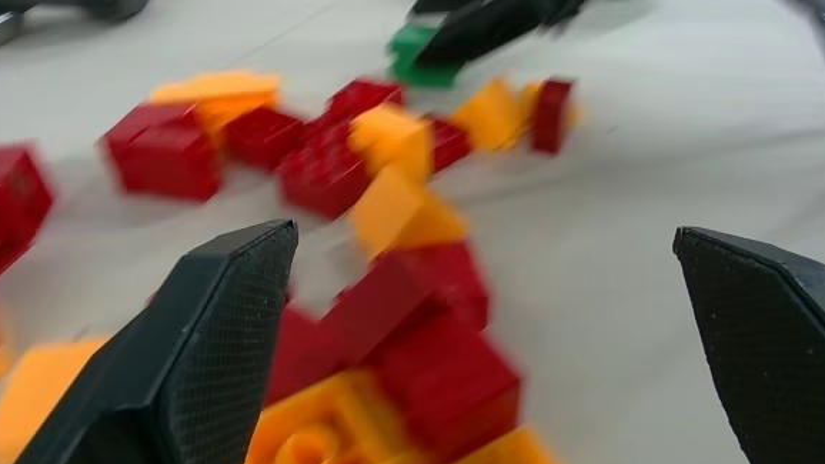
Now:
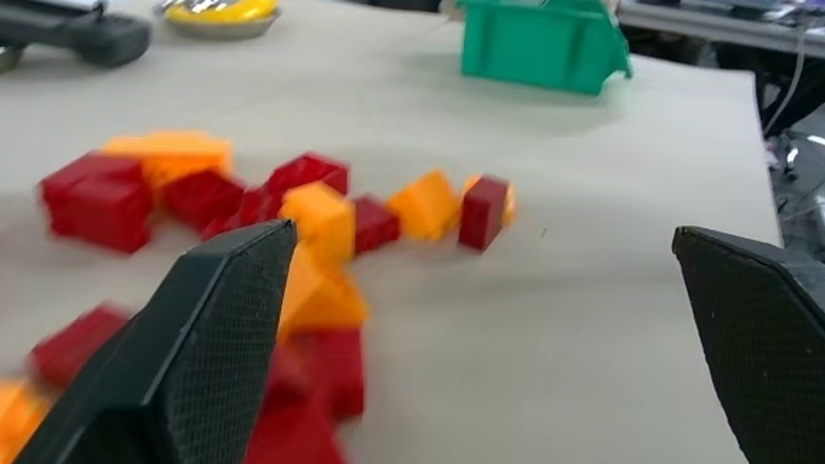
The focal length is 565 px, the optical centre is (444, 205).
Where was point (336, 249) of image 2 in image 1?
[417, 169]
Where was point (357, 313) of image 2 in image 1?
[458, 228]
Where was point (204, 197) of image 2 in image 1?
[267, 135]
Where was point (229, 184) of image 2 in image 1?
[288, 119]
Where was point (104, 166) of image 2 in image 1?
[159, 115]
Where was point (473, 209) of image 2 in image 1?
[545, 113]
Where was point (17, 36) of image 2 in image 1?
out of view
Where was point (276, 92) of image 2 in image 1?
[296, 24]
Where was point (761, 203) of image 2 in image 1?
[822, 75]
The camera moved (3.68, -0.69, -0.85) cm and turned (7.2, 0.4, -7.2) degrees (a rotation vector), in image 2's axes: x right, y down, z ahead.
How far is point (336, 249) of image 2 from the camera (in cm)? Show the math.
In image 1: (417, 169)
Lens distortion: small
Corrected for the turn = (417, 169) rotated by (-7.2, -0.4, 7.2) degrees = (413, 237)
Parallax in x = 413 - 336 = 77 px
Pixels from centre = 413 - 444 = -31 px
Depth = (focal length * move right - pixels from centre * move ahead) / parallax = (565 * 3.68 - (-31) * (-0.85)) / 77 = (2079.2 - 26.35) / 77 = 2052.85 / 77 = 26.7 cm
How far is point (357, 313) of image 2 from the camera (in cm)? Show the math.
In image 1: (458, 228)
Lens distortion: small
Corrected for the turn = (458, 228) rotated by (-7.2, -0.4, 7.2) degrees = (447, 301)
Parallax in x = 447 - 357 = 90 px
Pixels from centre = 447 - 444 = 3 px
Depth = (focal length * move right - pixels from centre * move ahead) / parallax = (565 * 3.68 - 3 * (-0.85)) / 90 = (2079.2 - (-2.55)) / 90 = 2081.75 / 90 = 23.1 cm
